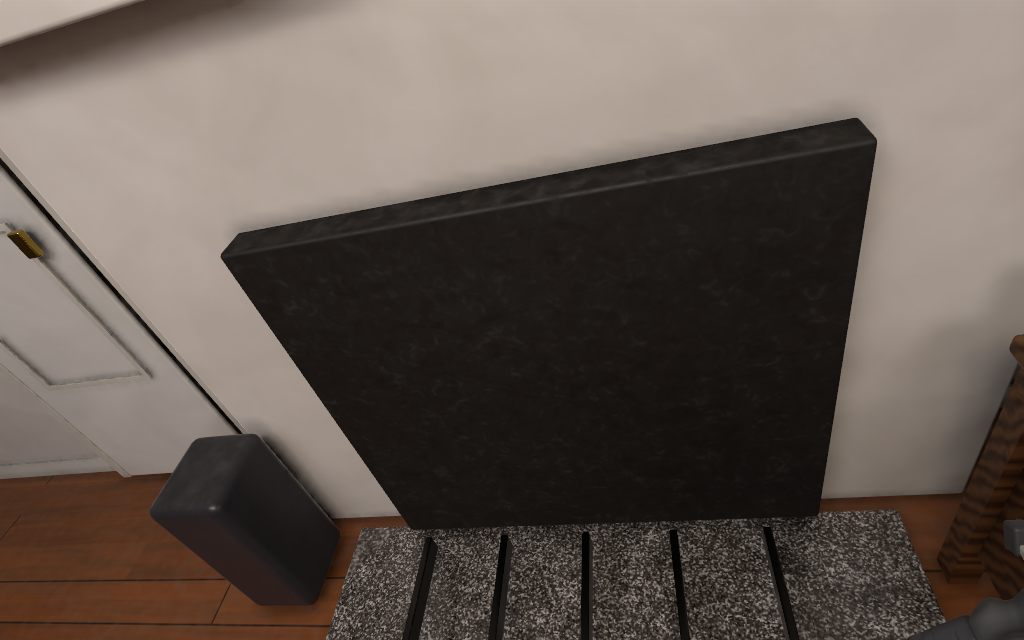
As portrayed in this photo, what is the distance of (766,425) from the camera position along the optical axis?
1.265m

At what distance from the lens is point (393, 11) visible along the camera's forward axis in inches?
33.85

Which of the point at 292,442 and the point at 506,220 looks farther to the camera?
the point at 292,442

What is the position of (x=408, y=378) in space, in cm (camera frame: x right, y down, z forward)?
(-23.5, 13.3, 129.0)

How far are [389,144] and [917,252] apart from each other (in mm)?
973

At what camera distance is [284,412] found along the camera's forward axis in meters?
1.559

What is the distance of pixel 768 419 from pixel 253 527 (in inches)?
51.11

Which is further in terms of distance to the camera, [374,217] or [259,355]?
[259,355]

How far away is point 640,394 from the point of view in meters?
1.243

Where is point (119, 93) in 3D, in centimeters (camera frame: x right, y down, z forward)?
(-68.7, -39.7, 99.4)

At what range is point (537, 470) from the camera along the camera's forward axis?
1474 millimetres

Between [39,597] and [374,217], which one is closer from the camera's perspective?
[374,217]

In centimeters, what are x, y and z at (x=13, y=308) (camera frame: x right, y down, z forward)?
(-151.6, -3.5, 172.6)

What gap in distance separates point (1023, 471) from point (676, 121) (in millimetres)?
912

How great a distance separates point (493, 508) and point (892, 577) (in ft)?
3.294

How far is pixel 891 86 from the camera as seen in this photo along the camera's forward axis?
2.805 ft

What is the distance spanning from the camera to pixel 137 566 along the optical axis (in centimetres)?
199.5

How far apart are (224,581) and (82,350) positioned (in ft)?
2.874

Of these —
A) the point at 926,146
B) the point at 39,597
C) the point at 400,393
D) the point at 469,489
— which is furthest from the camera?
the point at 39,597

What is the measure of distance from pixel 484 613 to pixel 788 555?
0.815 m

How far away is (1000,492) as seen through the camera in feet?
3.600

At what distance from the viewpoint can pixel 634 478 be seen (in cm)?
145.2

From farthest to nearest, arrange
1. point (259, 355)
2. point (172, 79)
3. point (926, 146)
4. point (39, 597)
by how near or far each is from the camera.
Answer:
point (39, 597)
point (259, 355)
point (172, 79)
point (926, 146)
